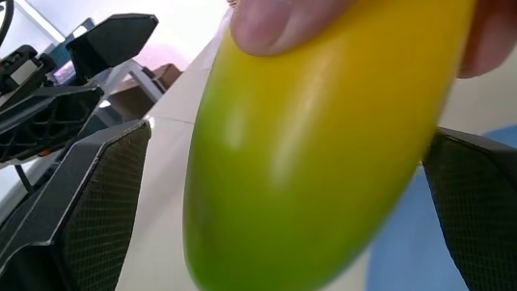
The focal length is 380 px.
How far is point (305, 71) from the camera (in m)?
0.074
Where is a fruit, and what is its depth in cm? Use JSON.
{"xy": [312, 134], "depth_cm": 7.1}
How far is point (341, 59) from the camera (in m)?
0.072
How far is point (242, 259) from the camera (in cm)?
8.3
